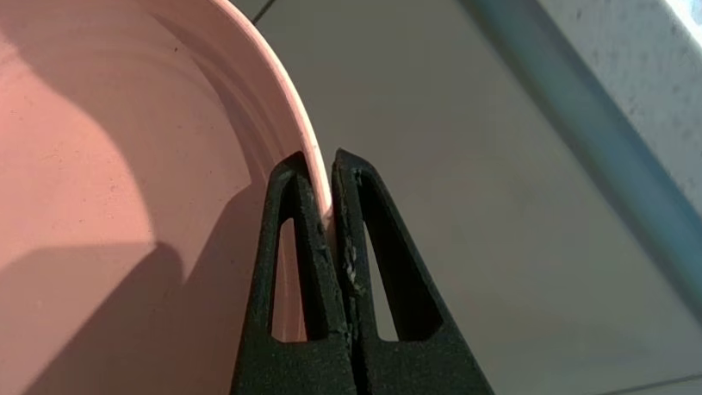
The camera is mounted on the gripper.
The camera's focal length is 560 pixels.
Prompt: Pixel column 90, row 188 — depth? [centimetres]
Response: 18.2

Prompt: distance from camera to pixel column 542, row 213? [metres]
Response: 0.338

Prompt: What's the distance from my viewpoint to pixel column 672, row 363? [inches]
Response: 13.5

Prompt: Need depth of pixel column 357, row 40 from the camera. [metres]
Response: 0.337

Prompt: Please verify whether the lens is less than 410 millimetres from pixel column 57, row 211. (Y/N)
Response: Y

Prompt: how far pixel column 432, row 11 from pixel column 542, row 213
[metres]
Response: 0.131

